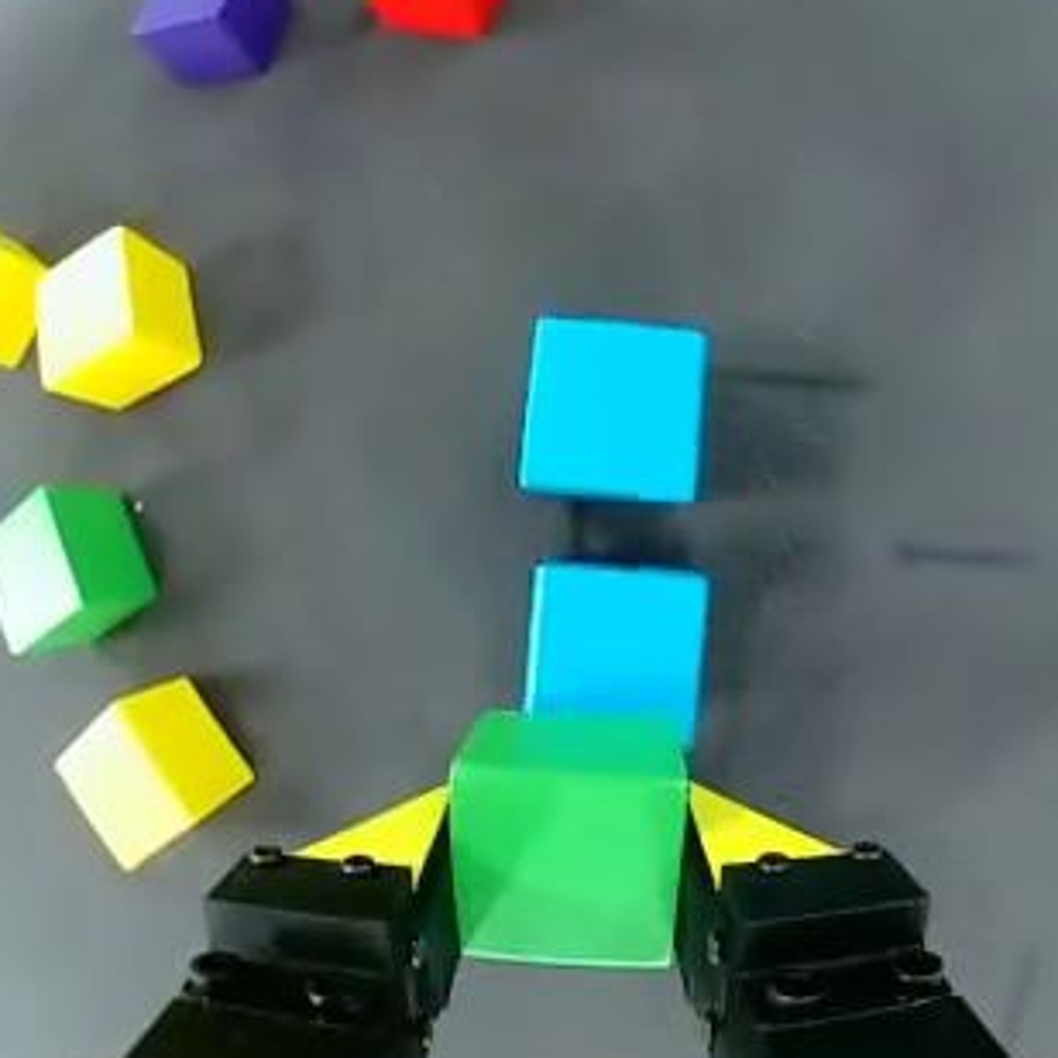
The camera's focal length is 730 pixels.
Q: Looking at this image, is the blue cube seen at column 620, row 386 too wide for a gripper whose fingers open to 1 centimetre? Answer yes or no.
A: yes
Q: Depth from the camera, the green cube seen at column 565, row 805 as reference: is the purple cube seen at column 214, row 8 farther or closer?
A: farther
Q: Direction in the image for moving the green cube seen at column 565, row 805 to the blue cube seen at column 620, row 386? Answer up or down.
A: up
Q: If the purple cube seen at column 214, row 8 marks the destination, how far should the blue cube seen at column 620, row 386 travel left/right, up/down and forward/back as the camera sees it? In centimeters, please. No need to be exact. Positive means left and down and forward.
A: [10, -11, 1]
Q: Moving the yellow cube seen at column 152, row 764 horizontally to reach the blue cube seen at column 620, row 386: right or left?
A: right
